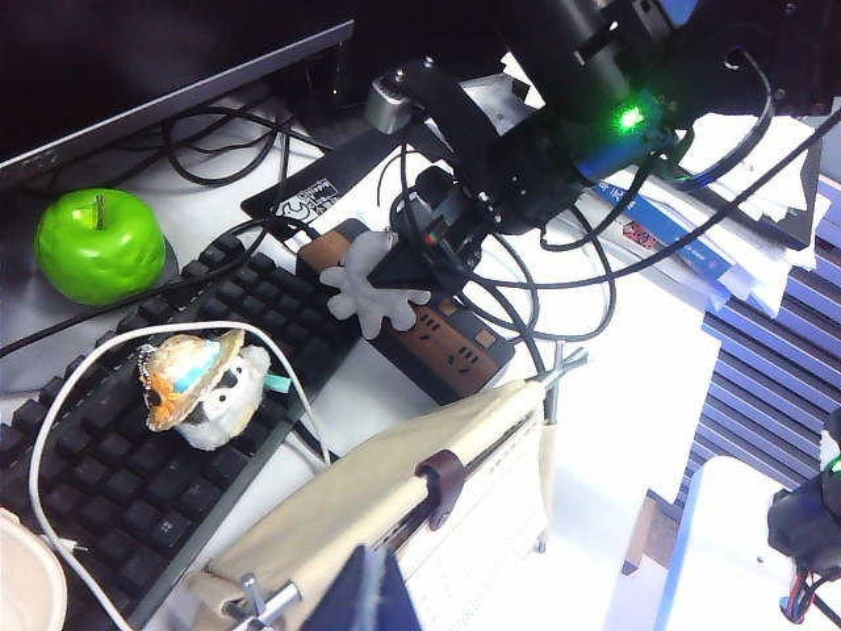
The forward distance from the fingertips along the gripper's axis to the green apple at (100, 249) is 30 centimeters.
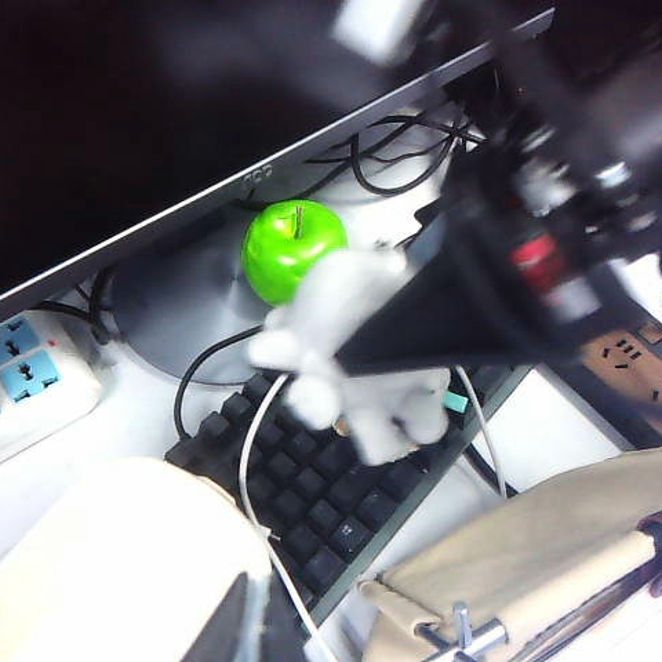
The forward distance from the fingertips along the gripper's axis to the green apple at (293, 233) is 36 centimeters.
